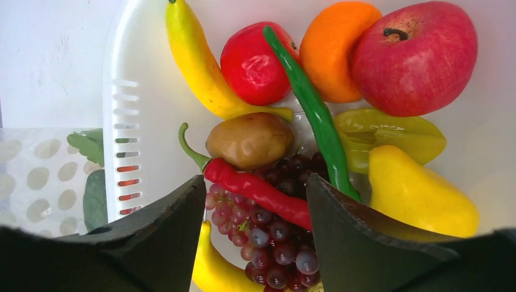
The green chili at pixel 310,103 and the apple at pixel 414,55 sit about 0.081 m from each other.
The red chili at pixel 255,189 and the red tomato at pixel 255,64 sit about 0.114 m from each other.
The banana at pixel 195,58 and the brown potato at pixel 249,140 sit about 0.087 m from each other.
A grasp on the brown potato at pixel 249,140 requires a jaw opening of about 0.053 m.
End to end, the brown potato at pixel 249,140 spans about 0.084 m.
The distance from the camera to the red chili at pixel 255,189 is 0.235 m.
